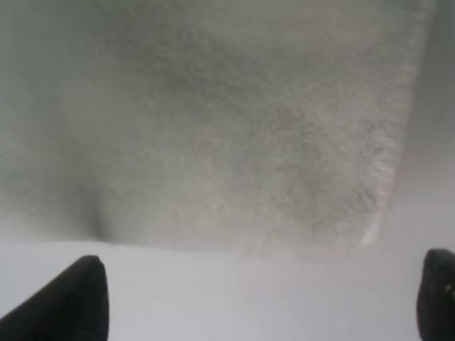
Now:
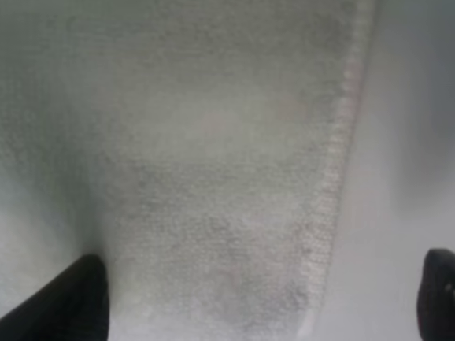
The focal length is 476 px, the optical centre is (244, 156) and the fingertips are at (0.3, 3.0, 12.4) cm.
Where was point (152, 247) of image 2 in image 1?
[228, 132]
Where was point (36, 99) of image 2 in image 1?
out of view
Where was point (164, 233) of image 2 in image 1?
[241, 119]
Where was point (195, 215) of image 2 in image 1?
[272, 103]
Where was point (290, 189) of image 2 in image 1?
[367, 82]
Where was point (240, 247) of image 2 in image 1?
[312, 142]
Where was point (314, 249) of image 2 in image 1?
[386, 148]
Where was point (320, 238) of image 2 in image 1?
[393, 136]
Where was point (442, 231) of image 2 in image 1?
out of view
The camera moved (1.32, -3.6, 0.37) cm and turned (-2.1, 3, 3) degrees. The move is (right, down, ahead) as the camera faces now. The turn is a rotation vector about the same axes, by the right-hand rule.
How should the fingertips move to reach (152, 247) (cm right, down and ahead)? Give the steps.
In image 1: (228, 132)
Lens distortion: small
Without the rotation = (228, 132) rotated by (2.1, -3, -3) degrees = (201, 116)
Disparity in y = 116 - 247 = -131 px
Pixels from centre = 116 - 156 = -40 px
Depth = (focal length · move down - pixels from centre · move ahead) / disparity = (476 · (-3.6) - (-40) · 0.37) / (-131) = (-1713.6 - (-14.8)) / (-131) = -1698.8 / (-131) = 13.0 cm
Right of the camera = (x - centre x) · depth / focal length = (152 - 244) · 13.0 / 476 = -2.5 cm
Down from the camera = (y - centre y) · depth / focal length = (247 - 156) · 13.0 / 476 = 2.5 cm
Offset = (right, down, depth) - fingertips = (-2.5, 2.5, 13.0) - (0.3, 3.0, 12.4) = (-2.8, -0.5, 0.6) cm
Would closing now pinch that exact spot? maybe
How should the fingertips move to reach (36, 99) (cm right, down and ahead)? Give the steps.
In image 1: out of view, so can't triangulate
Depth by eye ≈ 11.5 cm
Right of the camera = (x - centre x) · depth / focal length = (36 - 244) · 11.5 / 476 = -5.0 cm
Down from the camera = (y - centre y) · depth / focal length = (99 - 156) · 11.5 / 476 = -1.4 cm
Offset = (right, down, depth) - fingertips = (-5.0, -1.4, 11.5) - (0.3, 3.0, 12.4) = (-5.3, -4.4, -0.9) cm
Would closing now pinch that exact spot? no
